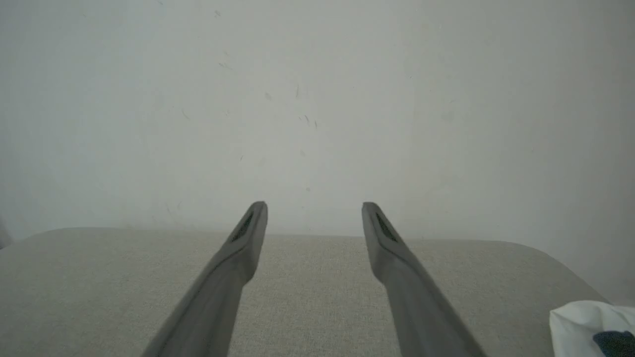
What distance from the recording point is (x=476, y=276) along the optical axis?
0.328 metres

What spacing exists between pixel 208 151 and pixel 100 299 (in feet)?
1.128

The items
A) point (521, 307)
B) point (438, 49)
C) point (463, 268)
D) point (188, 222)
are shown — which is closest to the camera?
point (521, 307)

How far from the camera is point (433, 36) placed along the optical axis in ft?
1.356

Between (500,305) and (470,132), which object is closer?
(500,305)

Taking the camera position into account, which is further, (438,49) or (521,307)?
(438,49)

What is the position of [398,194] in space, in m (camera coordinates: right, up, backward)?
(0.182, -0.036, -0.534)

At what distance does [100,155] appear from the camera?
628 millimetres

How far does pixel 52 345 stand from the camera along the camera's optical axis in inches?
9.54

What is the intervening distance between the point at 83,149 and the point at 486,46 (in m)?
0.952

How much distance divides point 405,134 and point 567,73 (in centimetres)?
28.8

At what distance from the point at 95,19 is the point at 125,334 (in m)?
0.619

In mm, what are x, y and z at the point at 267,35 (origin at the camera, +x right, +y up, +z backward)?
(-89, 269, -456)

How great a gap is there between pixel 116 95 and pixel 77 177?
0.313m

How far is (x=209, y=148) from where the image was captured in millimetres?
567

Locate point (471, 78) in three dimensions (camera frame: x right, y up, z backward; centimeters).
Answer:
(27.8, 17.8, -42.7)

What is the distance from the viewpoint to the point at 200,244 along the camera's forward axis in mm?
437

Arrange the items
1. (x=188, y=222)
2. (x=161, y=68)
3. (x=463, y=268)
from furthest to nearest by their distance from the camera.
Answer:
1. (x=188, y=222)
2. (x=161, y=68)
3. (x=463, y=268)

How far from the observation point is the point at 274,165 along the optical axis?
557 mm

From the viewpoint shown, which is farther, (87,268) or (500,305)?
(87,268)

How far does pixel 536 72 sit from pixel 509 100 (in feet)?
0.195

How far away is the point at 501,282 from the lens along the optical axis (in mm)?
314

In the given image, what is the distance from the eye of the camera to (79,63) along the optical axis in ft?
1.756
